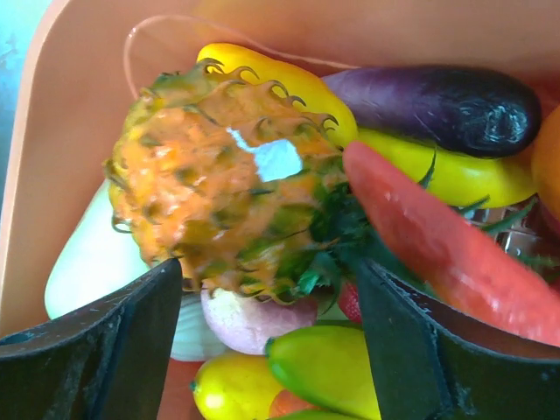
<question>Looking at this photo, what's the depth of the long red toy pepper near (442, 254)?</question>
<answer>12.2 cm</answer>
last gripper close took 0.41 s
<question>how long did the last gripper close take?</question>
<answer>0.41 s</answer>
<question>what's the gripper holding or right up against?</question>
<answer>orange-and-green toy pineapple</answer>
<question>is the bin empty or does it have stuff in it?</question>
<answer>It has lots of toy fruit and veg in it.</answer>
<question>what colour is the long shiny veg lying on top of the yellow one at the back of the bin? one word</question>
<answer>purple</answer>
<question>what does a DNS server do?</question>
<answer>It translates domain names into IP addresses.</answer>
<question>Report the depth value at the orange-and-green plastic pineapple near (206, 192).</question>
<answer>12.4 cm</answer>
